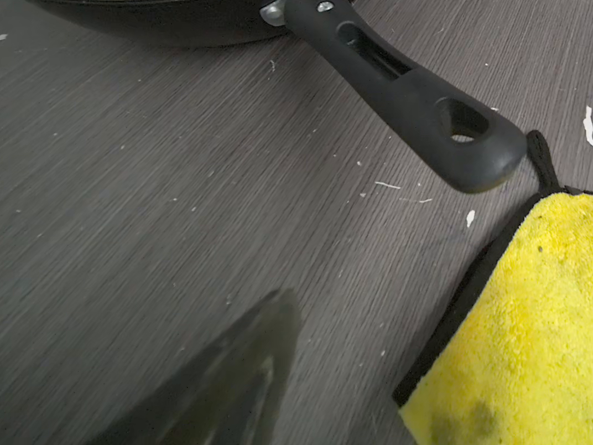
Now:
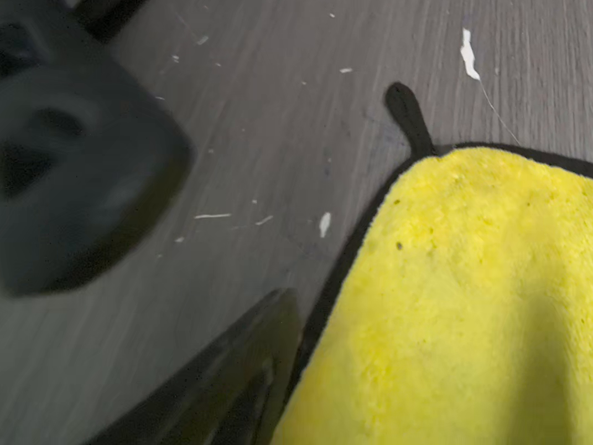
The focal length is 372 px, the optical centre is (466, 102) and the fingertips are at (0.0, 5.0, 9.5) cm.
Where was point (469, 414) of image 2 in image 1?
[581, 386]
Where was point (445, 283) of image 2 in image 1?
[569, 287]
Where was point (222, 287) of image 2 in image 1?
[391, 239]
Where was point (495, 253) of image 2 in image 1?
out of view
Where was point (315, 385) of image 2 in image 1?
[474, 326]
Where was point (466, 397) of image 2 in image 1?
[580, 373]
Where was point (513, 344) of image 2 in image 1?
out of view
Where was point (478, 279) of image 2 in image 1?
out of view
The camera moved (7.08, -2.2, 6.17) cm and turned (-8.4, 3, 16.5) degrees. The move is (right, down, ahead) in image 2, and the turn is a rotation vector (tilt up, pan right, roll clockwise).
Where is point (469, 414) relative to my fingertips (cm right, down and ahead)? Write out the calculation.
Same point in image 1: (581, 386)
Lens distortion: small
Corrected for the turn = (581, 386) rotated by (8.4, -3, -16.5) degrees = (612, 269)
Shift in y = 269 - 414 = -145 px
Pixels from centre = 269 - 102 = 167 px
Depth = (focal length × move down - pixels from centre × move ahead) / shift = (372 × (-2.2) - 167 × 6.17) / (-145) = (-818.4 - 1030.39) / (-145) = -1848.79 / (-145) = 12.8 cm
Right of the camera ≈ 0.1 cm
Down from the camera ≈ 10.1 cm
From the fingertips = (right, down, depth) - fingertips = (0.1, 10.1, 12.8) - (0.0, 5.0, 9.5) = (0.1, 5.1, 3.3) cm
Between the fingers? no
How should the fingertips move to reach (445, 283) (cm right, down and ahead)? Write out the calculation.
Same point in image 1: (569, 287)
Lens distortion: small
Corrected for the turn = (569, 287) rotated by (8.4, -3, -16.5) degrees = (581, 191)
Shift in x = 581 - 445 = 136 px
Pixels from centre = 581 - 466 = 115 px
Depth = (focal length × move right - pixels from centre × move ahead) / shift = (372 × 7.08 - 115 × 6.17) / 136 = (2633.76 - 709.55) / 136 = 1924.21 / 136 = 14.1 cm
Right of the camera ≈ -0.8 cm
Down from the camera ≈ 6.5 cm
From the fingertips = (right, down, depth) - fingertips = (-0.8, 6.5, 14.1) - (0.0, 5.0, 9.5) = (-0.8, 1.5, 4.6) cm
Between the fingers? no
